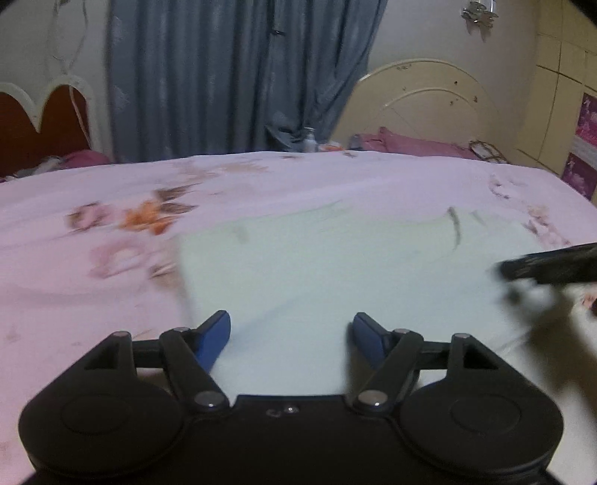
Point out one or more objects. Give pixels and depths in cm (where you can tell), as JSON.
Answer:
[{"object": "pale mint-green garment", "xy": [335, 269], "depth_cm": 18.4}, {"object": "red headboard", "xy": [44, 126]}, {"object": "pink floral bedsheet", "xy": [93, 298], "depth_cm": 13.7}, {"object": "grey-blue curtain", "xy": [231, 74], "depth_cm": 107.0}, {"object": "cream headboard", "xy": [421, 108], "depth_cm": 142.7}]

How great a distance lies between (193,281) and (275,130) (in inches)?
50.79

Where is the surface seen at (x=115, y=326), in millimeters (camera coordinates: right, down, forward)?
(-98, 40, 127)

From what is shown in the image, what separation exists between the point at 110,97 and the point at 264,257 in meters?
1.328

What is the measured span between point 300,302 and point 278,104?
4.371ft

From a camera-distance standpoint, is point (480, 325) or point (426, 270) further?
point (426, 270)

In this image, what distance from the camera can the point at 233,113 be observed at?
3.887ft

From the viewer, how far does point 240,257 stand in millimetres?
181

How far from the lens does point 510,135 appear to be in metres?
1.721

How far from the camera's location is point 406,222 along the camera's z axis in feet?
0.819

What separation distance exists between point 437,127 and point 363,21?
873 millimetres

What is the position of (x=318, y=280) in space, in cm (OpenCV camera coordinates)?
(1.7, 1.7, 17.3)

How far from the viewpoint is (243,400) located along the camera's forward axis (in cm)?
5.9

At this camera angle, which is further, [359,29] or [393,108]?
[393,108]

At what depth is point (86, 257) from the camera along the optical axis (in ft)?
0.523

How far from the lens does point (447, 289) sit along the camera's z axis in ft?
0.600

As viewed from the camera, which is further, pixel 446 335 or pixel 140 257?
pixel 140 257

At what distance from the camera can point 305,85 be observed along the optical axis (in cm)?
120.9
